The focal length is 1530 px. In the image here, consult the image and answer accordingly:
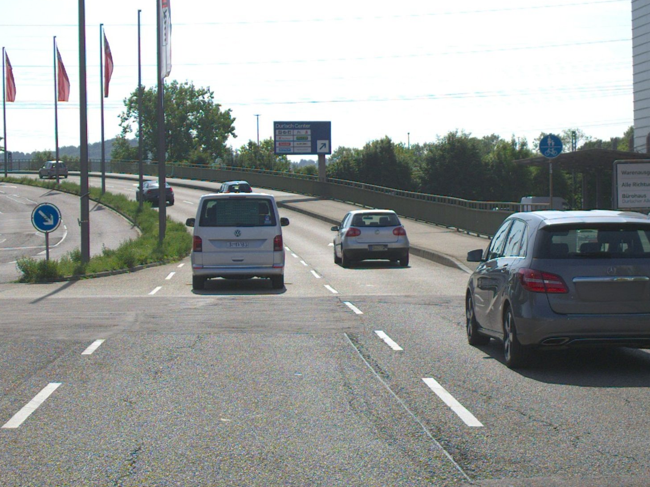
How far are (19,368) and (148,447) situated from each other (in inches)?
200

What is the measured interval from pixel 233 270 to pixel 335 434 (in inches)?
750

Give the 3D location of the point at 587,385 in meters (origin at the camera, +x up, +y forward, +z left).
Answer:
(-1.22, 13.22, -2.27)

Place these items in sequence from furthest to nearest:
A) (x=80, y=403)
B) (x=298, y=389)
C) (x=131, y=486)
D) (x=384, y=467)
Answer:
(x=298, y=389) > (x=80, y=403) > (x=384, y=467) > (x=131, y=486)

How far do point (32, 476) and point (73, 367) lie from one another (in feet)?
20.0

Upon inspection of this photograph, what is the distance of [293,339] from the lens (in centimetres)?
1791

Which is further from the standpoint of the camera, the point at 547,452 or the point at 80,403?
the point at 80,403

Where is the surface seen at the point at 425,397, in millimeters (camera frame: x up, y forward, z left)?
(-1252, 12512, -824)

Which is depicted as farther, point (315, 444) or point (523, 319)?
point (523, 319)

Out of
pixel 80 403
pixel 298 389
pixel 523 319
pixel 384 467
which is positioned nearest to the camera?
pixel 384 467

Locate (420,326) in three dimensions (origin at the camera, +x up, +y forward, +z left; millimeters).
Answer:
(-1049, 19427, -1217)

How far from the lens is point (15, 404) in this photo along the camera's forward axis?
39.0 feet

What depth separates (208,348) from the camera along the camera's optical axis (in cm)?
1687

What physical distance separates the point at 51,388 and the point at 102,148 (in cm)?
2472

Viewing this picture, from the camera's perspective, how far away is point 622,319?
13815 millimetres

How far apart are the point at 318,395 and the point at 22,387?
2.55 metres

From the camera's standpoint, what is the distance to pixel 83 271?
34248 millimetres

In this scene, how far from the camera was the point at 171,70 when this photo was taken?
54.3 metres

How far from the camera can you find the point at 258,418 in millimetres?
11238

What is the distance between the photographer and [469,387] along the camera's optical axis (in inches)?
515

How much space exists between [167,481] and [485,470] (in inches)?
73.8

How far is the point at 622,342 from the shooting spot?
13.8 meters

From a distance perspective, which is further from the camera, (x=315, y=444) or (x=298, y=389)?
(x=298, y=389)
